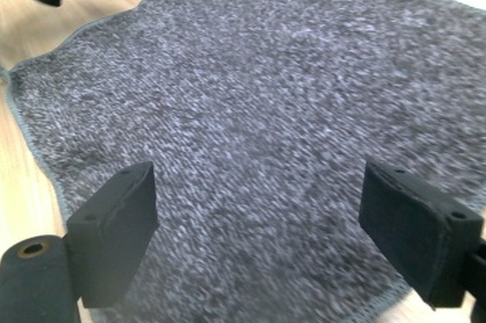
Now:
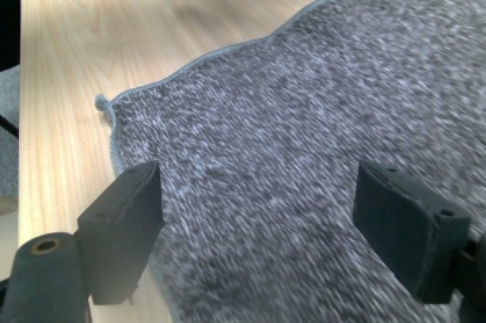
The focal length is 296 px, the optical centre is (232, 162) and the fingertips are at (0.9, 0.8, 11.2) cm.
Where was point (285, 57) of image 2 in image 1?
[145, 18]
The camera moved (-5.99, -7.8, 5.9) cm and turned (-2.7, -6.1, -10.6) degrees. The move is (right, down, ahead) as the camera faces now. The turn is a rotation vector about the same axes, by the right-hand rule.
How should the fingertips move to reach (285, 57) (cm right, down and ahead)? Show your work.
Match in image 1: (145, 18)
Lens distortion: small
Corrected for the turn = (145, 18) rotated by (2.7, 6.1, 10.6) degrees = (205, -7)
Shift in x = 205 - 285 = -80 px
Pixels from centre = 205 - 232 = -27 px
Depth = (focal length * move right - pixels from centre * move ahead) / shift = (296 * (-5.99) - (-27) * 5.9) / (-80) = (-1773.04 - (-159.3)) / (-80) = -1613.74 / (-80) = 20.2 cm
Right of the camera = (x - centre x) * depth / focal length = (285 - 232) * 20.2 / 296 = 3.6 cm
Down from the camera = (y - centre y) * depth / focal length = (57 - 162) * 20.2 / 296 = -7.2 cm
Offset = (right, down, depth) - fingertips = (3.6, -7.2, 20.2) - (0.9, 0.8, 11.2) = (2.7, -8.0, 9.0) cm
Between the fingers? no
